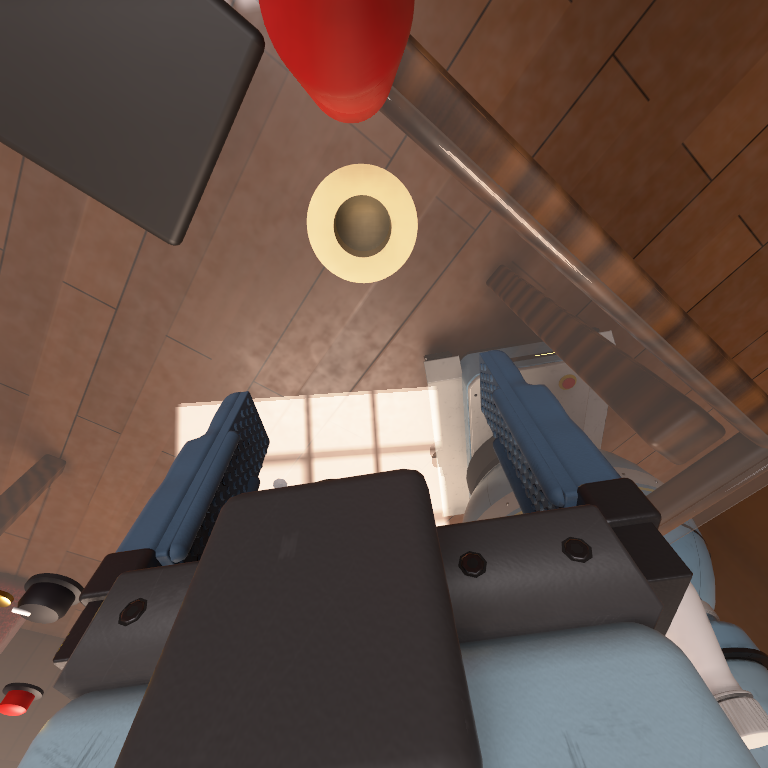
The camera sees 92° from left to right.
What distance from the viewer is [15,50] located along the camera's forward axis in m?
0.188

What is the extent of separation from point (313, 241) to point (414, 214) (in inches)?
2.53

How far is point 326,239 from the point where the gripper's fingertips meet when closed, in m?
0.125

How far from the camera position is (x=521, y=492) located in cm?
11.5

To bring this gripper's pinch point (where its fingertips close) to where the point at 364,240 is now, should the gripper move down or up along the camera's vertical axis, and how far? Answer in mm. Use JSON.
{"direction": "up", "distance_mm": 104}

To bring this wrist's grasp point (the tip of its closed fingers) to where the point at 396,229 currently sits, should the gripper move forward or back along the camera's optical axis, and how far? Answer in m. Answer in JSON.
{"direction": "forward", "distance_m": 0.072}

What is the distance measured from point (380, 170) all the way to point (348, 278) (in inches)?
2.56

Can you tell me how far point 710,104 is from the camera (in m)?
0.871

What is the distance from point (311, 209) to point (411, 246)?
0.212 ft

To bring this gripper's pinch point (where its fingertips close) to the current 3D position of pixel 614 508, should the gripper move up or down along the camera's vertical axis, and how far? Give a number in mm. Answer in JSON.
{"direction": "down", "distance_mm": 19}

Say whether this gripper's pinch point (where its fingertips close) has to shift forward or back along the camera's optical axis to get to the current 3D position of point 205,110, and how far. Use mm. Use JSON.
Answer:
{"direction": "forward", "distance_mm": 46}

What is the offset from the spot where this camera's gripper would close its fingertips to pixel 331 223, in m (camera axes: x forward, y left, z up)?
(0.069, 0.026, 0.105)

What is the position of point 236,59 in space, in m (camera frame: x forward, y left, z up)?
(0.194, 0.077, 0.170)

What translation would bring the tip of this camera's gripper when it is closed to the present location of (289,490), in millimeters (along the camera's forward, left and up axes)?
(-103, 8, -9)

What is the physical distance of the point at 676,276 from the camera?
108.0 centimetres

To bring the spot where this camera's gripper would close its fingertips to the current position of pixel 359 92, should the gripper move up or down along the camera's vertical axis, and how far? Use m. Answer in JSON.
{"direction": "up", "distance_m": 0.109}

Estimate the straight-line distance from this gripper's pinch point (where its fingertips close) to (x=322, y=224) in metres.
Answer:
0.128

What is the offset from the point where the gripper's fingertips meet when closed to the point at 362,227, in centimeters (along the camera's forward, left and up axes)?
(9.0, 0.8, 11.1)

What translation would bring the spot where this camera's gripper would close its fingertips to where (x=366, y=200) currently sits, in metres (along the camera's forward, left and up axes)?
(0.082, 0.005, 0.126)

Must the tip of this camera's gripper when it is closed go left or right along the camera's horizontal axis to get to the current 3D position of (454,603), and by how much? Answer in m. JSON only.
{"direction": "right", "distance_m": 0.018}
